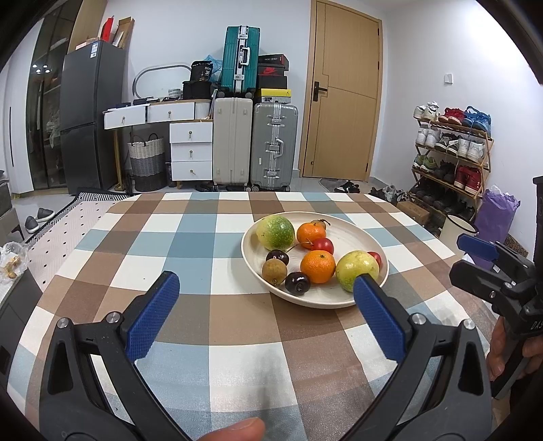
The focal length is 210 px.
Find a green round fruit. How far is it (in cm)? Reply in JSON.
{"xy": [274, 230], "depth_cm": 26.7}
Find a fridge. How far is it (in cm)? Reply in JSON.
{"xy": [95, 156], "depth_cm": 141.5}
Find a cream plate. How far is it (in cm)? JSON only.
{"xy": [348, 237], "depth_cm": 32.4}
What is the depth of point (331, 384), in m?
0.124
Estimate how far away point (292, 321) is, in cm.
18.9
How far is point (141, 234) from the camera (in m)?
0.291
